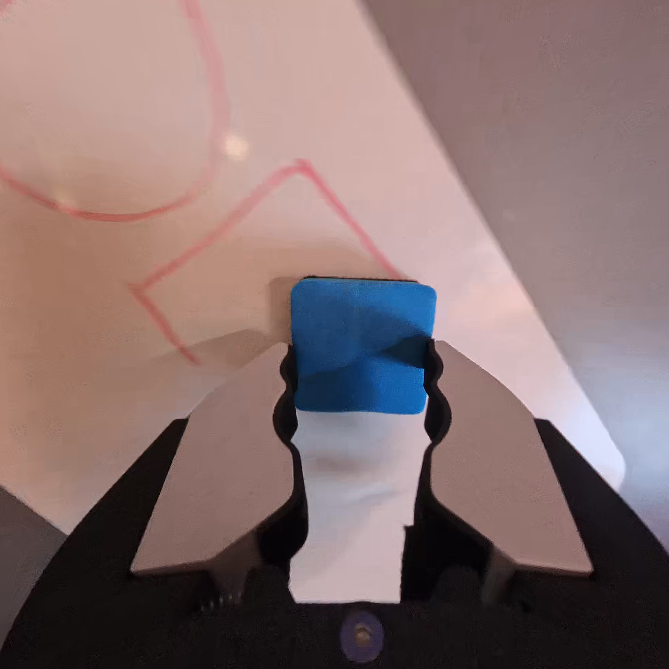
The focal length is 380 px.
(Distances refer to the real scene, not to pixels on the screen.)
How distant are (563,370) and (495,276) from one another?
0.05m

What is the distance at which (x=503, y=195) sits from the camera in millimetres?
142

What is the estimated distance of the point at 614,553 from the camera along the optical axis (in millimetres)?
56

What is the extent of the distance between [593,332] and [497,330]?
42 millimetres

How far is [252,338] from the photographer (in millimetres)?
157

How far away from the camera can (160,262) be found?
15.1cm

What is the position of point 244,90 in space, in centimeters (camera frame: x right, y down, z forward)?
(-2.9, -8.0, 13.7)

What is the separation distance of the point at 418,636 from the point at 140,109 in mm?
165

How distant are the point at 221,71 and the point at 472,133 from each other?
87 millimetres

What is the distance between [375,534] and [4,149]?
211mm

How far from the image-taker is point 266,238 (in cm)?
14.8

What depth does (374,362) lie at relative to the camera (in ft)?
0.44

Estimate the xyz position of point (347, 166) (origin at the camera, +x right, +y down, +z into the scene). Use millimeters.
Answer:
(5, -59, 141)

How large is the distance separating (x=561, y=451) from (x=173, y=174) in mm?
149

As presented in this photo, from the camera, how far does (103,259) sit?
151 millimetres

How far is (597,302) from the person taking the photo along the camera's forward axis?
150 millimetres

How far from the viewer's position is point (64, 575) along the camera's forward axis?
0.06 meters

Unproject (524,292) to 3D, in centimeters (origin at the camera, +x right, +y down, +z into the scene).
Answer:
(7.8, -1.7, 15.0)
